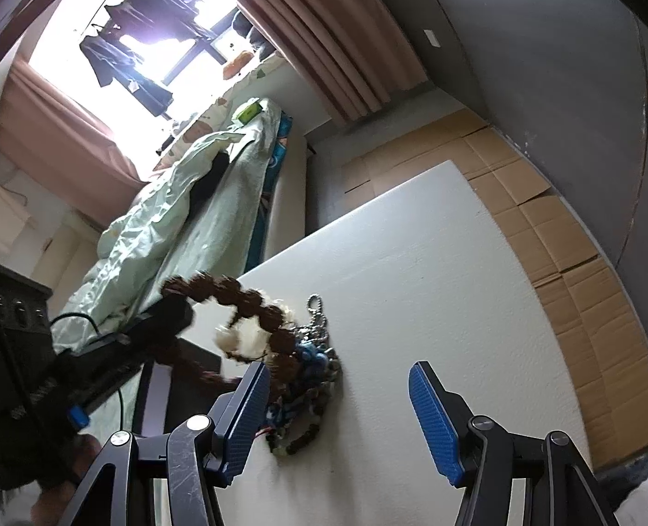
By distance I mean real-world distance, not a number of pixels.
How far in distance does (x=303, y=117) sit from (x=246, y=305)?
1614 mm

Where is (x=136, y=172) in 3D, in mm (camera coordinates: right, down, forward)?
(-1239, -636, 1520)

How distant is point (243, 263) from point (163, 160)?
1548 mm

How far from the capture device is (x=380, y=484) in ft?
0.419

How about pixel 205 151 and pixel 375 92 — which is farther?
pixel 375 92

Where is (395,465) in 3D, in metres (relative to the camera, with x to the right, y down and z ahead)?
(0.041, 0.117, 0.131)

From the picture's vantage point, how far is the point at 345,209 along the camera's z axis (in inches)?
42.37

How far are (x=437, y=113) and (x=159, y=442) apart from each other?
139.7 cm

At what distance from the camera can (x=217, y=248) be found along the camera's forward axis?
555 mm

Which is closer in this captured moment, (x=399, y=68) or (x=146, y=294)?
(x=146, y=294)

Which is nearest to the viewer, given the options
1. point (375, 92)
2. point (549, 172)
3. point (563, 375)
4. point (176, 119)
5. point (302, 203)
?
point (563, 375)

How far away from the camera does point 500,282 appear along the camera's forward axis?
0.508 feet

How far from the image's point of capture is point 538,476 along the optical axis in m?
0.044

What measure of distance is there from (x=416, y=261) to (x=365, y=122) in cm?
146.7

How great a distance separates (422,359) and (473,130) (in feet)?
3.482

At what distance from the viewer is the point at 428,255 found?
0.204 metres

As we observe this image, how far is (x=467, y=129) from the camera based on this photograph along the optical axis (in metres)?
0.919

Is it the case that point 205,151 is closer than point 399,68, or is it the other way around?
point 205,151

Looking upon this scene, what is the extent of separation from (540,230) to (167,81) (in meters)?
2.818

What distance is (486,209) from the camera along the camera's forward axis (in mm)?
190

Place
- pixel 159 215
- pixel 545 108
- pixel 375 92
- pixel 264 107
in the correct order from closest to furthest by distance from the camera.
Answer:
pixel 545 108 < pixel 159 215 < pixel 264 107 < pixel 375 92

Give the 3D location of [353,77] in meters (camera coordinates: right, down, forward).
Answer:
(0.136, -0.938, 1.200)

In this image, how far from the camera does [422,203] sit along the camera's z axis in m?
0.236
